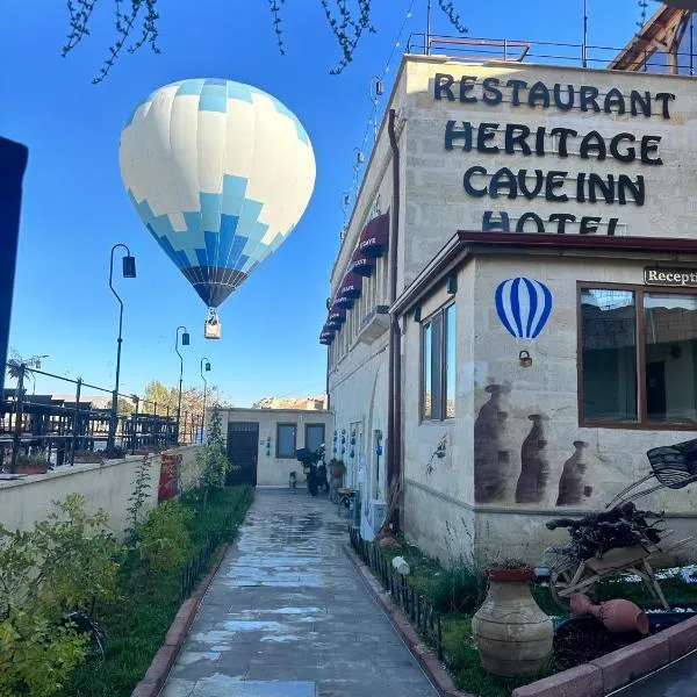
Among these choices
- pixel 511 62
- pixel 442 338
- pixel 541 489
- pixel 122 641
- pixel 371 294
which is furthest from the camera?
pixel 371 294

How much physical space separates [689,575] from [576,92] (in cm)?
1211

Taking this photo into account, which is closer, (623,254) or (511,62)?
(623,254)

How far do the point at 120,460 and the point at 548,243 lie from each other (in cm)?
791

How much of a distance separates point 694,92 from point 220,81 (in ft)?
43.0

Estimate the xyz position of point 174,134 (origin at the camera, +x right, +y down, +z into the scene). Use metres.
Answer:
(-4.98, -6.15, 20.27)

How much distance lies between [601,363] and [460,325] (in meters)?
1.90

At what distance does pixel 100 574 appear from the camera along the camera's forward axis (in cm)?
638

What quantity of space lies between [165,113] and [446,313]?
1329cm

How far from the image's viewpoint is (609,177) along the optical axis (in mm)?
16188

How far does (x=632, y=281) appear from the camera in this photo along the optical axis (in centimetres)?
911

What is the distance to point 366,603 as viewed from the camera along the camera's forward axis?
29.8 feet

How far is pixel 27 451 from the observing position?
11484 mm

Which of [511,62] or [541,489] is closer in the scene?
[541,489]

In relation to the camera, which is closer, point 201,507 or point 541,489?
point 541,489

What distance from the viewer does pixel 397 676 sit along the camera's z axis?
6254 mm

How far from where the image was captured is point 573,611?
22.6 ft

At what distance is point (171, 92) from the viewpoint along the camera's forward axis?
20.9 meters

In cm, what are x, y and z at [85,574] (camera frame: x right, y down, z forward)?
(-227, 195, 610)

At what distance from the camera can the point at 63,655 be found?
4547 millimetres

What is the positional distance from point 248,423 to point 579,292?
81.0 ft

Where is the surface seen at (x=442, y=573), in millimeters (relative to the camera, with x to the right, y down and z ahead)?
(1243, 2988, 9391)

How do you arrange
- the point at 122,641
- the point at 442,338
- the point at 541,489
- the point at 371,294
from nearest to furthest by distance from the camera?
the point at 122,641 → the point at 541,489 → the point at 442,338 → the point at 371,294
